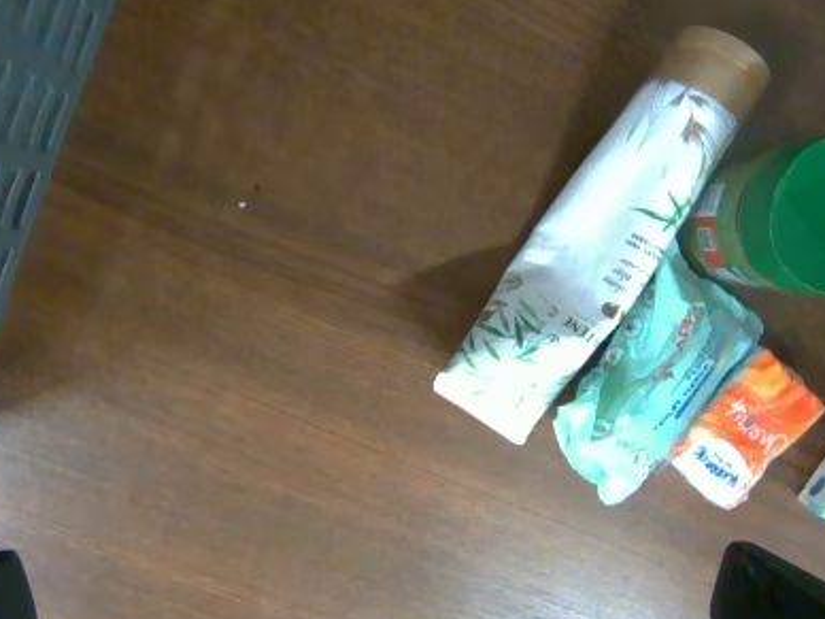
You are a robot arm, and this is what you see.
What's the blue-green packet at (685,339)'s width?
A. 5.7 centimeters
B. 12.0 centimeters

A

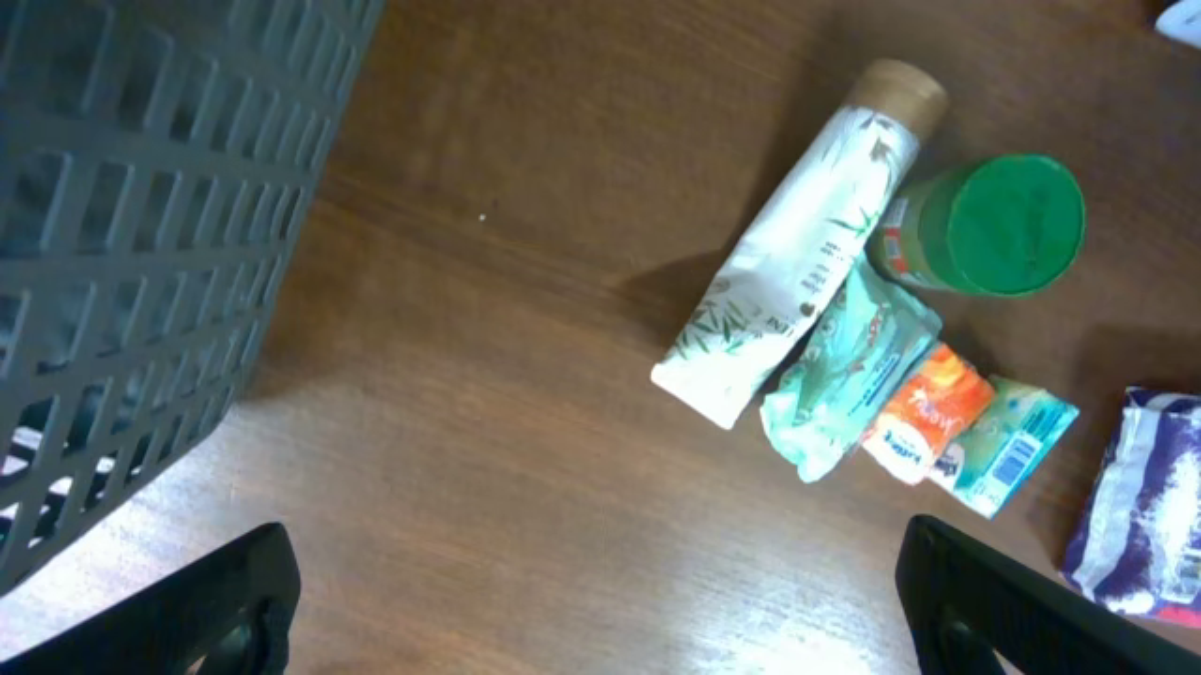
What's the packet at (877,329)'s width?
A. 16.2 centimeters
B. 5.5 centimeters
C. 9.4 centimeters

B

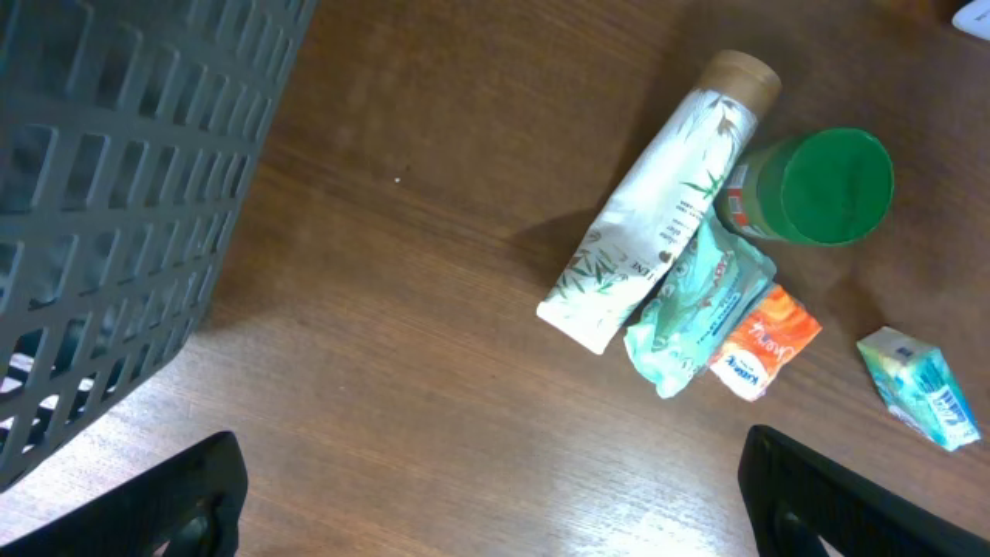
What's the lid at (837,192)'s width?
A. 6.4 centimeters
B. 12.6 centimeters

A

